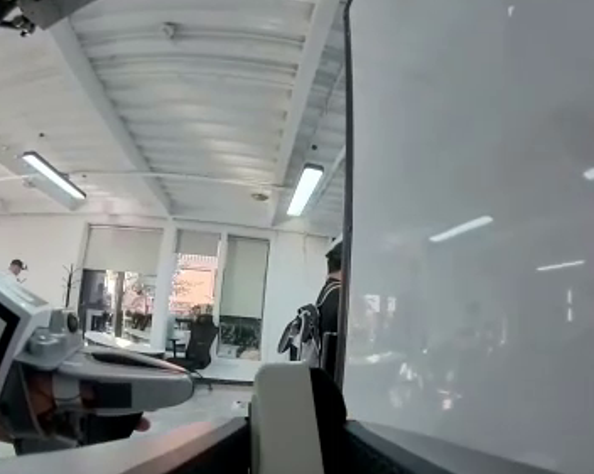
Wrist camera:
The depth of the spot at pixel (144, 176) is 8.7 ft.
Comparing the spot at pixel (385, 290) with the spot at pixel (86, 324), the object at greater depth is the spot at pixel (86, 324).
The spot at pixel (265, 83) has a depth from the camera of 5.8 ft.
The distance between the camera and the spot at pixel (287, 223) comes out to 12.5 ft.
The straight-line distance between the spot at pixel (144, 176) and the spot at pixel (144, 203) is 2.7 ft.
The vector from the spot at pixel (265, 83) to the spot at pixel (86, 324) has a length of 12.9 ft.
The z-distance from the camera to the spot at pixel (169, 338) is 10.6 ft.
